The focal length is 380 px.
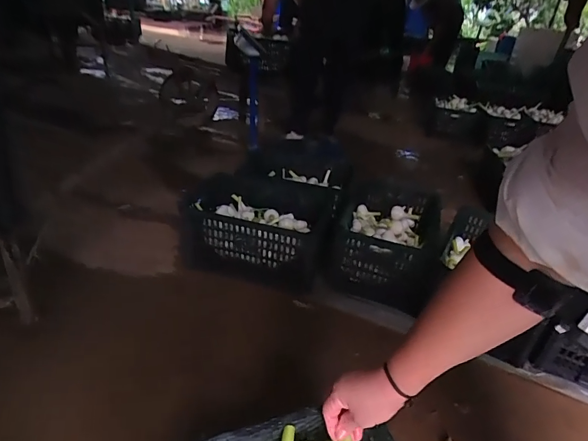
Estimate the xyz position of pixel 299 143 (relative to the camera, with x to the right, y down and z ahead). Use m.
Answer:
(0.030, -0.460, 2.293)

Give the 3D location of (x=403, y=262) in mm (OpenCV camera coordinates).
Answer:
(325, 123, 1140)

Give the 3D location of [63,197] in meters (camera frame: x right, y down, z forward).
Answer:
(-0.796, -0.080, 1.331)

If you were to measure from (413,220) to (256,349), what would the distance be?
73.2 centimetres

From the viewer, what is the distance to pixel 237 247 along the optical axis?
120.2cm

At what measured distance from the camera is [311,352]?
106.1cm

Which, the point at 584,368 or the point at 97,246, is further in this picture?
the point at 97,246

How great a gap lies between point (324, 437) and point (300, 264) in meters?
0.656

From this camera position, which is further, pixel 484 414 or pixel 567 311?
pixel 484 414

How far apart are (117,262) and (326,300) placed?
68.4 centimetres

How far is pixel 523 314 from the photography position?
35.5cm

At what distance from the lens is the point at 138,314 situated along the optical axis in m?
1.080

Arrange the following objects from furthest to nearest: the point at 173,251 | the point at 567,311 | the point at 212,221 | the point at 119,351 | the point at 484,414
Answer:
the point at 173,251 > the point at 212,221 > the point at 119,351 > the point at 484,414 > the point at 567,311

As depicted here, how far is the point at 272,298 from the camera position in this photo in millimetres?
1164

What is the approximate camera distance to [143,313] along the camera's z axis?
1.084 m

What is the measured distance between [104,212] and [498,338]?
1391mm

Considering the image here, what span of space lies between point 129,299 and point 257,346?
0.399 meters

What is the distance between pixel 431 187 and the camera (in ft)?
6.879

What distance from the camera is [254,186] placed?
4.591 ft

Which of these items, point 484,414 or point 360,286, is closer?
point 484,414

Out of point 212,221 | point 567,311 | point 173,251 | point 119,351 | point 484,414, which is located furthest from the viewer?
point 173,251

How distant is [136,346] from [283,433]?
0.664 m

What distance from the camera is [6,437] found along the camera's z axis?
2.853 feet
